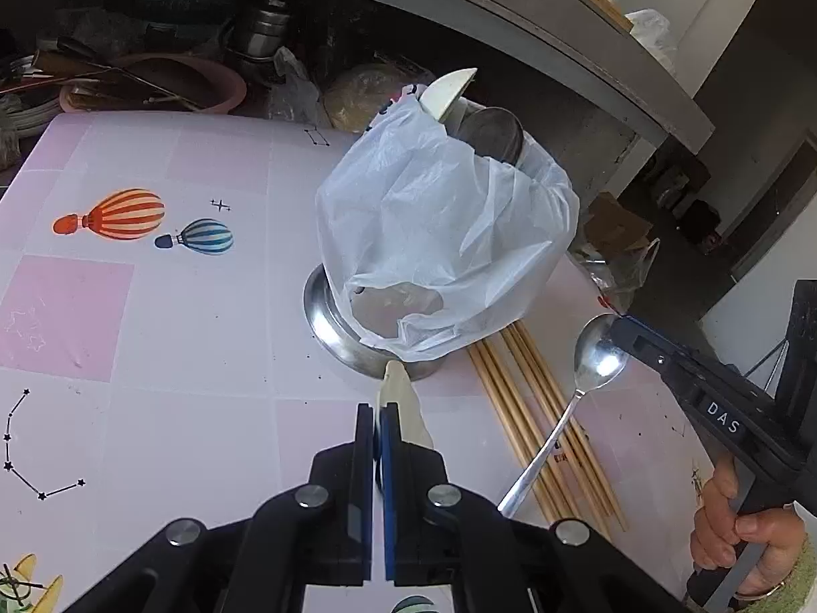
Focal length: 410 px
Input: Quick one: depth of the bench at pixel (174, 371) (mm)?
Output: 226 millimeters.
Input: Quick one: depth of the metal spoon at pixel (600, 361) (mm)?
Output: 248 millimeters.
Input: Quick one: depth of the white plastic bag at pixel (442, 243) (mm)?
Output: 182 millimeters.
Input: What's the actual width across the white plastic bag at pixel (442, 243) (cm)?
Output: 12.2 centimeters.
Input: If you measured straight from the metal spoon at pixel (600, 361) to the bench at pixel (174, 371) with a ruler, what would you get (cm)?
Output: 27.4 centimeters.
